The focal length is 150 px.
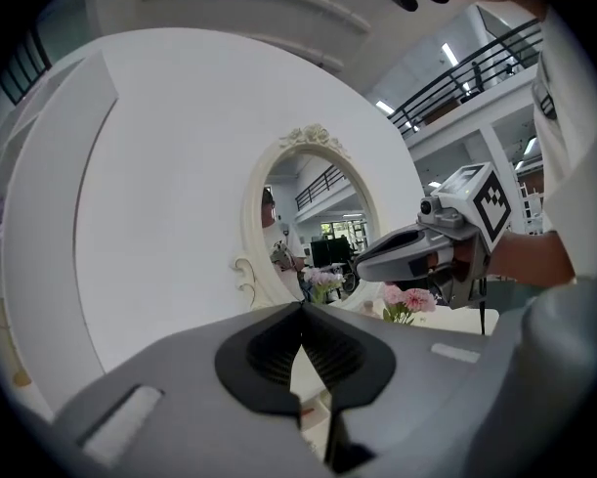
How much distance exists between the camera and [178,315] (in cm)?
29.2

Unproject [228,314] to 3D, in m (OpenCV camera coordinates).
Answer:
(-0.183, 0.198, 0.342)

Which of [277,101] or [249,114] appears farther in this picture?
[277,101]

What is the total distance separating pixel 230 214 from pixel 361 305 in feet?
1.62

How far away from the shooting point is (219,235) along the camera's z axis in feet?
1.16

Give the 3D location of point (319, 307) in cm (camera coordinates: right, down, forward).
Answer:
(1.5, 5.1, 10.3)

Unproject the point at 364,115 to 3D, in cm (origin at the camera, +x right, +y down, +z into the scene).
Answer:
(41.8, -77.3, 71.3)

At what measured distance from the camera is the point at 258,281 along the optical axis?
34.8cm

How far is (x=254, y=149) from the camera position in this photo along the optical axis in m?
0.40

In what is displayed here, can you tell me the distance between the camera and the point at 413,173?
2.951 ft

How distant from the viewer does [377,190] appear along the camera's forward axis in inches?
22.88

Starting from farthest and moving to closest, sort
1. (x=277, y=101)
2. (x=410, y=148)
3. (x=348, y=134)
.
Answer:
(x=410, y=148) > (x=348, y=134) > (x=277, y=101)

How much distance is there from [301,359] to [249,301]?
0.765ft

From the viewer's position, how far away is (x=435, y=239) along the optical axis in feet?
0.39

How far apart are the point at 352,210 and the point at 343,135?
1.156 feet

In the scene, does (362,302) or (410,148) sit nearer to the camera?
(362,302)

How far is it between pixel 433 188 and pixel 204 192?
5.18 metres

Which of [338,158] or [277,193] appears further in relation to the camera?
[338,158]

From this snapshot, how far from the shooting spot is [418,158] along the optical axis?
2120 mm

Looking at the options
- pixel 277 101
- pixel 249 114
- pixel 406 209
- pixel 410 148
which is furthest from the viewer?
pixel 410 148

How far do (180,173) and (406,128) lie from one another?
3.79m

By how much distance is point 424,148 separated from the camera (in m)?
1.94

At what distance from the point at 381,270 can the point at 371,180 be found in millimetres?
574
